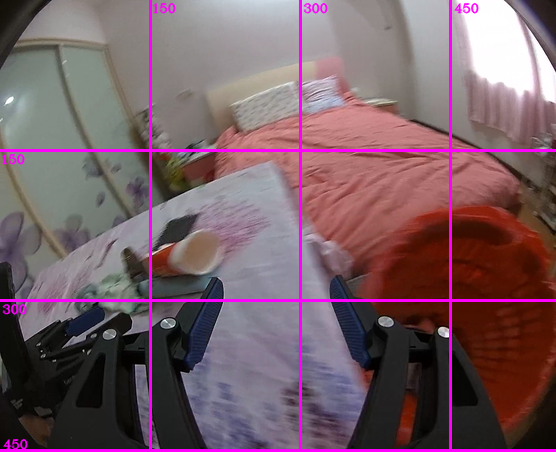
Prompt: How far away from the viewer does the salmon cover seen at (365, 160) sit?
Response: approx. 87.7cm

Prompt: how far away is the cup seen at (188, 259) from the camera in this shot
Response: approx. 19.8cm

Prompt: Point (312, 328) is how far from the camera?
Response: approx. 15.8cm

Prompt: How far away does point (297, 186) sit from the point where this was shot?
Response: approx. 81.9cm

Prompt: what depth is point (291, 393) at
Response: approx. 12.1cm

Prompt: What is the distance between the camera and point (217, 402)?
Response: approx. 12.4cm

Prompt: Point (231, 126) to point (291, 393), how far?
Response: approx. 214.9cm

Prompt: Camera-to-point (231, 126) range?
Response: approx. 190.4cm

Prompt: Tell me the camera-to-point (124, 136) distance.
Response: approx. 152.9cm

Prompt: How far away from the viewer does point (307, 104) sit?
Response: approx. 178.8cm

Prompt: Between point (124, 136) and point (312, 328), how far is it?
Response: approx. 224.4cm

